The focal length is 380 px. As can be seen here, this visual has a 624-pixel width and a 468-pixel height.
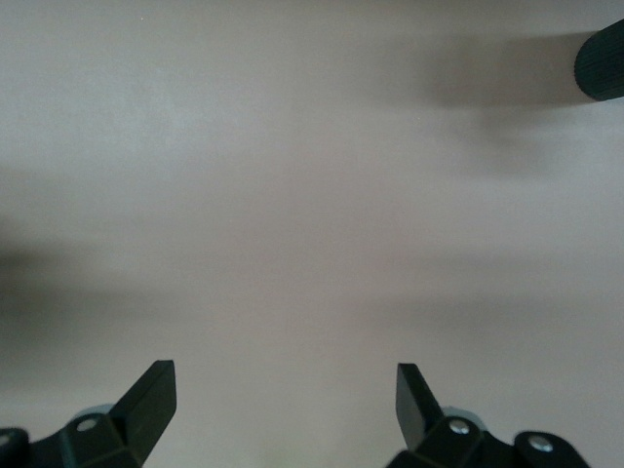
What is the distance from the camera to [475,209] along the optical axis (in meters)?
0.575

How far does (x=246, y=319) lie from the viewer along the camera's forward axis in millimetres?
614

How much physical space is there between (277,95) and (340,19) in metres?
0.136

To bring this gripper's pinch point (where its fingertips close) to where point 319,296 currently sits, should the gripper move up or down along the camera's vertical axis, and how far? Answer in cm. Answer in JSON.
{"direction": "down", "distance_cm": 3.8}

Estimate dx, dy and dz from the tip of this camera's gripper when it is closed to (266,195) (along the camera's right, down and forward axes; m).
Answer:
(-0.062, -0.121, 0.412)

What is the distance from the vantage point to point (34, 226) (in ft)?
1.937

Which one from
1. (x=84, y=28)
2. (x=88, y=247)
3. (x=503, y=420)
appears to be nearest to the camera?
(x=84, y=28)

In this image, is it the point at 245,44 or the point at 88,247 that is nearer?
the point at 245,44

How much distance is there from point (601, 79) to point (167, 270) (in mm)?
667

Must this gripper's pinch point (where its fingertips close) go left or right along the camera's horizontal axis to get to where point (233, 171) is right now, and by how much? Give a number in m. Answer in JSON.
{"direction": "left", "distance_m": 0.111}

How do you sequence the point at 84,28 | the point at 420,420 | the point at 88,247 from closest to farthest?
the point at 420,420 → the point at 84,28 → the point at 88,247

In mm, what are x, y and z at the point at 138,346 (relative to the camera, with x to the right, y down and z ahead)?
(-293, 186, 626)

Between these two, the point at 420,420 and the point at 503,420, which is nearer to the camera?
the point at 420,420

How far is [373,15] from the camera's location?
0.526 metres

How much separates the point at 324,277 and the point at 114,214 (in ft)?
1.122

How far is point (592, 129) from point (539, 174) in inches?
3.78

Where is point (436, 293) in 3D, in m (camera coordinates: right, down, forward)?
(0.194, 0.093, 0.601)

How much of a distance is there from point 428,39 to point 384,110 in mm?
114

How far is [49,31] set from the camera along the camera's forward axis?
537 millimetres

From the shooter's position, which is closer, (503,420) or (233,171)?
(233,171)

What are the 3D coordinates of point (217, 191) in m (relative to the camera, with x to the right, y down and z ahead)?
(-0.147, -0.067, 0.576)

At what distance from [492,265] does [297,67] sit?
423 mm

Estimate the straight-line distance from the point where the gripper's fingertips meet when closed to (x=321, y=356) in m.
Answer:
0.482

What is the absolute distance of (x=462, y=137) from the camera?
556mm

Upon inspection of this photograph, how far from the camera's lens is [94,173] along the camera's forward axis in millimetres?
573

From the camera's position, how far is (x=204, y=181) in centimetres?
57.4

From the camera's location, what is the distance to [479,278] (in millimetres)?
595
